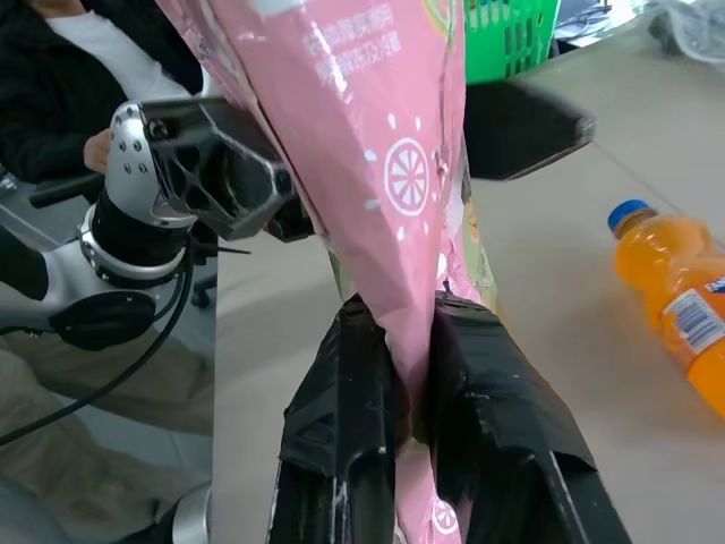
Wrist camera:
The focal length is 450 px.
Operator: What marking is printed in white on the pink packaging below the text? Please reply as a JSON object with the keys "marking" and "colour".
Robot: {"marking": "round citrus-slice design with short strokes around it", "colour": "white"}
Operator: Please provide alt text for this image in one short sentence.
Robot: A robot's black gripper holds a pink package above a pale tabletop, with a second robotic arm nearby.
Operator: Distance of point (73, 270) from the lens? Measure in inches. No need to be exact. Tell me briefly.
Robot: Somewhere near 11 inches.
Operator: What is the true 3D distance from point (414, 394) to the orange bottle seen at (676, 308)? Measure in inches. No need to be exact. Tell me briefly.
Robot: About 10 inches.
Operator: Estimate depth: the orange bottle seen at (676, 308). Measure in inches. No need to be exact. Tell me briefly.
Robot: 10 inches.
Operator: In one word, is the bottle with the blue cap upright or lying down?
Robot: Lying
